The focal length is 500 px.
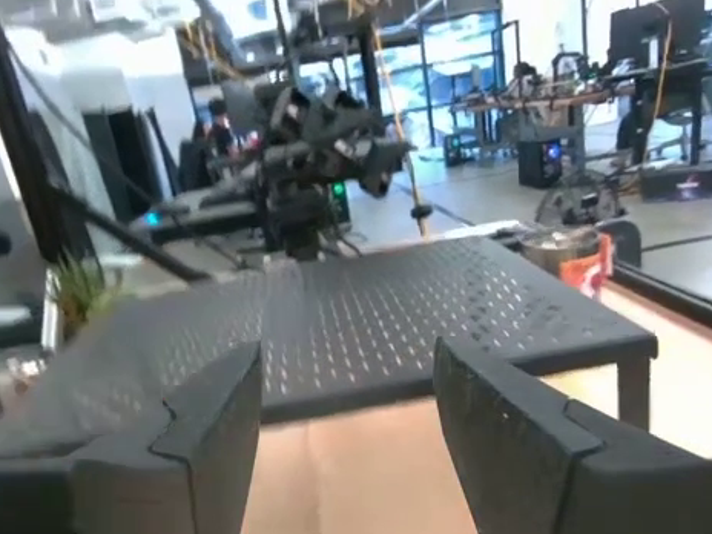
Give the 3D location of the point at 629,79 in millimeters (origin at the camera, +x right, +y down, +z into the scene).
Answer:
(2359, -1633, 4551)

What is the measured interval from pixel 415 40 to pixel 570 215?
276.0cm

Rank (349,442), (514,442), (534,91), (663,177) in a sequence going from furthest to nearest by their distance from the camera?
1. (534,91)
2. (663,177)
3. (349,442)
4. (514,442)

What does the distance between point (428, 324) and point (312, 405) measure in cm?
8.6

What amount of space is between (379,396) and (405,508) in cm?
14.6

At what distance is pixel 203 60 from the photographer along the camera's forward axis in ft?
12.115

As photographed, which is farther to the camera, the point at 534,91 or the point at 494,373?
the point at 534,91

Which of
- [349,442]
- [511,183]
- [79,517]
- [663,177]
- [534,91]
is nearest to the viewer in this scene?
[79,517]

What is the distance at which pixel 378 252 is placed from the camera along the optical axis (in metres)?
0.418

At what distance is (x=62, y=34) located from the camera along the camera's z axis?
334.8 centimetres

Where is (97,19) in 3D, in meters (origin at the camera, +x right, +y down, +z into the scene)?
(-1.881, -1.805, 3.422)

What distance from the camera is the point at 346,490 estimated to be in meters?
0.350

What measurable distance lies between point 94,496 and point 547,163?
5.658 m

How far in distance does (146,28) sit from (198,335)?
3.991 m

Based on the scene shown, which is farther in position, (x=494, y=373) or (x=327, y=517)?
(x=327, y=517)

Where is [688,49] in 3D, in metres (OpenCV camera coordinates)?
(2.719, -1.791, 4.370)

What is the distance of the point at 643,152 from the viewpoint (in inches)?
192.75

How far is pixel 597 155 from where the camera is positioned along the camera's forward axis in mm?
5258

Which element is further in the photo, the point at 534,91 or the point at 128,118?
the point at 534,91

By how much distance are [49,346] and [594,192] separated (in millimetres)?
2827

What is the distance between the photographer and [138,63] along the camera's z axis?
3.606 meters

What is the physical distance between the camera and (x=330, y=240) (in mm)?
772

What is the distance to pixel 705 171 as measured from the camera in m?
4.119
